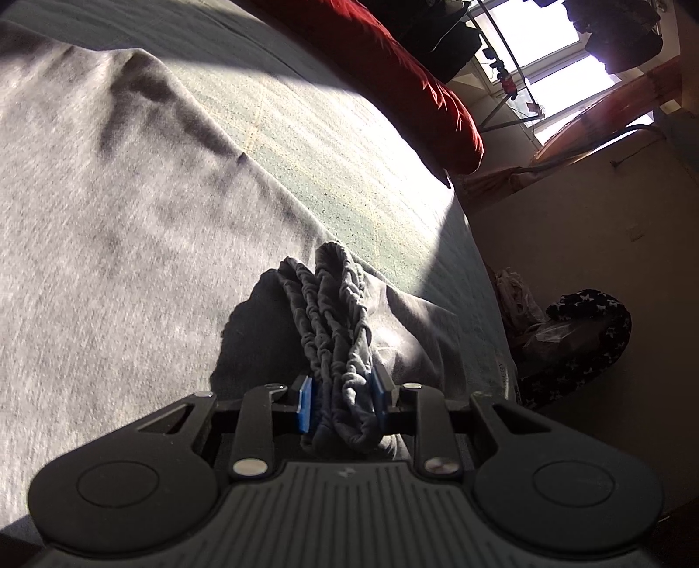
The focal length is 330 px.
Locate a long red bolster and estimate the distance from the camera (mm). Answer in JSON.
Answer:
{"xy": [428, 88], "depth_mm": 740}

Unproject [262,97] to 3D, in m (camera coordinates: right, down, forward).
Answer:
(-0.088, -0.207, 0.288)

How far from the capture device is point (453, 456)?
2.49 inches

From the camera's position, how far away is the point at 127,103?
141 millimetres

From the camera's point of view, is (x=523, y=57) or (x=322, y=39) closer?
(x=322, y=39)

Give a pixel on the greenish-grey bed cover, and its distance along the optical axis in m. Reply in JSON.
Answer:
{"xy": [328, 144], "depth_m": 0.359}

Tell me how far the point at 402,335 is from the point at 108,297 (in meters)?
0.214

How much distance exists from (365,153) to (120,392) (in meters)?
0.432

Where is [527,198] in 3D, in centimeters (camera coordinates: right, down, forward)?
(113.1, -60.8, 174.4)

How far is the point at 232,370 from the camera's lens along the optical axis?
0.147m

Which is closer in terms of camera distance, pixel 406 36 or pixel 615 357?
pixel 615 357

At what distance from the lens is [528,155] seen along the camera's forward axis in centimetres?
186.6

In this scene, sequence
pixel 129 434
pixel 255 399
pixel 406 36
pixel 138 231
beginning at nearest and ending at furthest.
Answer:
pixel 129 434 → pixel 255 399 → pixel 138 231 → pixel 406 36

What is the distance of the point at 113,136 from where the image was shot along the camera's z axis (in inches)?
5.21

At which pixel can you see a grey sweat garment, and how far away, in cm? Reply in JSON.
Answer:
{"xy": [109, 218], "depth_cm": 12.1}

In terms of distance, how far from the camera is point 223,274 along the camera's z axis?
16.6cm

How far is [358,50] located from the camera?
59.3 cm

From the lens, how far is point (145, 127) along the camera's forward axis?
14.9cm

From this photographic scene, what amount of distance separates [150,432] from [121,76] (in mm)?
217

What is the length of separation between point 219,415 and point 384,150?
527mm
